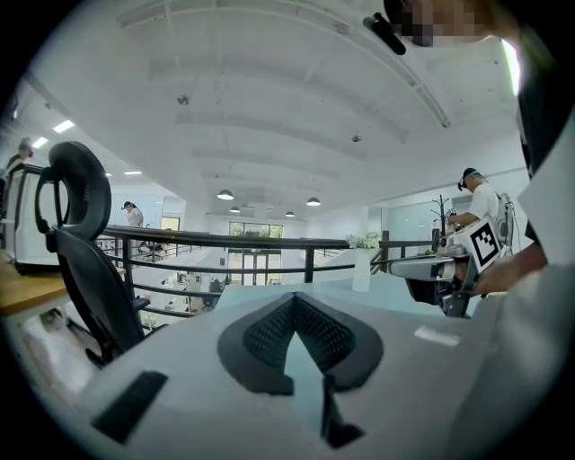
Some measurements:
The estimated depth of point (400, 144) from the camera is 2.69 metres.
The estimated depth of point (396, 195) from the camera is 2.94 metres.
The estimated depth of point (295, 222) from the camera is 6.55 metres.
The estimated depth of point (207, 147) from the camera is 3.29 metres.
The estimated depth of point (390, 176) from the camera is 3.09 metres.
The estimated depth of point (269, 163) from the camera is 4.24 metres.
